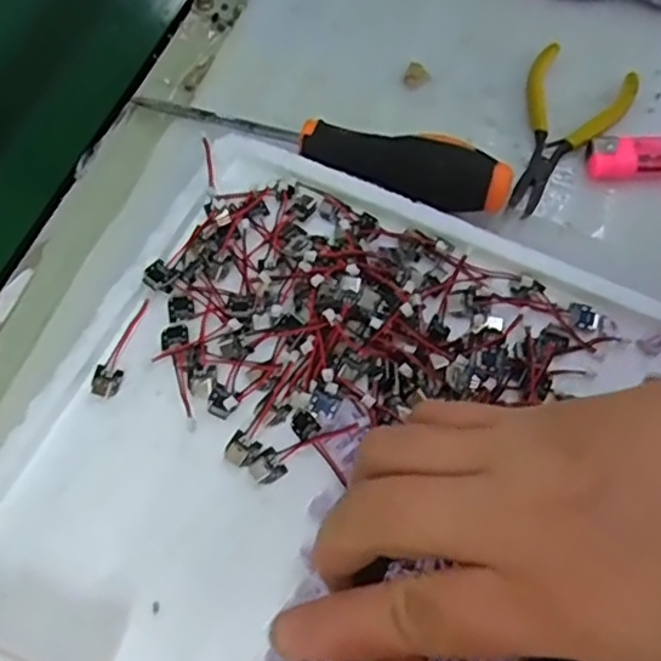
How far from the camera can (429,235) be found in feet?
1.079

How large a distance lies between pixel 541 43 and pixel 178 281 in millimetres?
240

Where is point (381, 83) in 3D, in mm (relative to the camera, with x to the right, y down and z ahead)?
(28, -137, 394)

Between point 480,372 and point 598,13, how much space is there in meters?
0.237

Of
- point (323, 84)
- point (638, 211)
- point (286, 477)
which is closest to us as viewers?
point (286, 477)

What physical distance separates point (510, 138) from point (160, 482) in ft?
0.801

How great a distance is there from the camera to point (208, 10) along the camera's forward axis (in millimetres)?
415

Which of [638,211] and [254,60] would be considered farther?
[254,60]

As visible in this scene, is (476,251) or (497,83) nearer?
(476,251)

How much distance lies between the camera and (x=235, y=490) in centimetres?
28.6

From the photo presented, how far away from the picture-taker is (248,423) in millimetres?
297

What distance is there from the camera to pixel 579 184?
0.360 metres

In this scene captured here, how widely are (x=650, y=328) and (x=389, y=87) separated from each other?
18.9cm

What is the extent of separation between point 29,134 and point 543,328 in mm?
300

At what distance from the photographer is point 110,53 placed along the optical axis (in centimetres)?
41.1

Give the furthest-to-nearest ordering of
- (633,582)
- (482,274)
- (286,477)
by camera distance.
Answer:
(482,274), (286,477), (633,582)

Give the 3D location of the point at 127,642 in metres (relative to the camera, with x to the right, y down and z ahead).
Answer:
(-0.076, 0.117, 0.265)

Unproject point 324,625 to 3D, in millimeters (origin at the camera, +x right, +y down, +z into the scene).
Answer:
(-2, 79, 191)

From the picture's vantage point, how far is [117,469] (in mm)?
290

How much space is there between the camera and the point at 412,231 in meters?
0.329

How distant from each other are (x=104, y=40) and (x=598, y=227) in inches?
11.53

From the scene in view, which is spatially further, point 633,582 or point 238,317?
point 238,317

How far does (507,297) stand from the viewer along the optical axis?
316 mm
